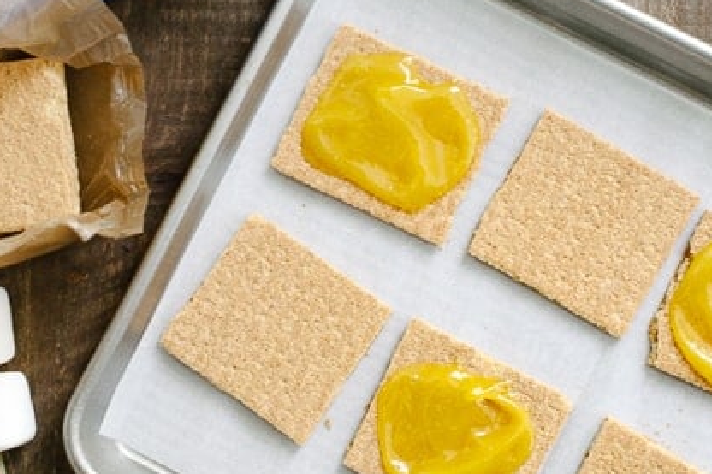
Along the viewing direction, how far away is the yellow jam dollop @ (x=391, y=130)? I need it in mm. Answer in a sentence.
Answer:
The yellow jam dollop @ (x=391, y=130) sits 672 mm from the camera.
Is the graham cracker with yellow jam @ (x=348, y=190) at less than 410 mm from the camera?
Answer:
no
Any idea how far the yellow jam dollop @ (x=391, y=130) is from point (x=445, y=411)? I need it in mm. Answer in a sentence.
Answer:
In the real scene, the yellow jam dollop @ (x=391, y=130) and point (x=445, y=411) are separated by 99 mm, point to point.
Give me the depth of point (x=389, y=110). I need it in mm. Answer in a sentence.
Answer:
The estimated depth of point (x=389, y=110) from the camera is 671 mm.
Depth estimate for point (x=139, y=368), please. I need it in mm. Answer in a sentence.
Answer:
The image puts point (x=139, y=368) at a depth of 675 mm.
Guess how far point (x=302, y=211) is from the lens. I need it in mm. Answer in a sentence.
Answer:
Relative to the camera, point (x=302, y=211) sits at a depth of 680 mm.
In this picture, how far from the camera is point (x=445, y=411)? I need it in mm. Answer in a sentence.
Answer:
The distance from the camera to point (x=445, y=411) comes out to 669 mm.
